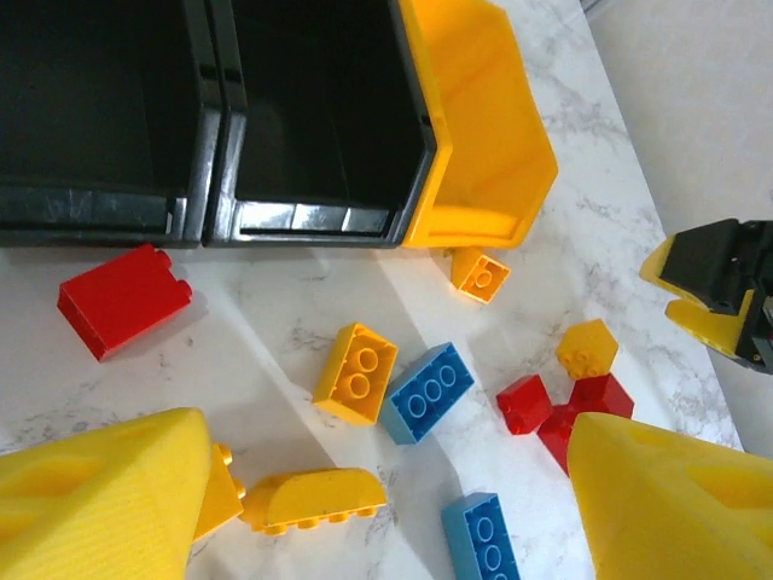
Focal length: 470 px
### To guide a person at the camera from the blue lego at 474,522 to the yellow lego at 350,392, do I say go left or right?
left

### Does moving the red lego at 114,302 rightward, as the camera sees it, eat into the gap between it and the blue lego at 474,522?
yes

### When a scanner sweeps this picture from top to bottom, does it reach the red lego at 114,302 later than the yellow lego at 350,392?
no

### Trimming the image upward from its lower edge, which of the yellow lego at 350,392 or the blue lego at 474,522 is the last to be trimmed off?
the yellow lego

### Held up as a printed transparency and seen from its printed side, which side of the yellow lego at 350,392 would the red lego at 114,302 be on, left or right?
left

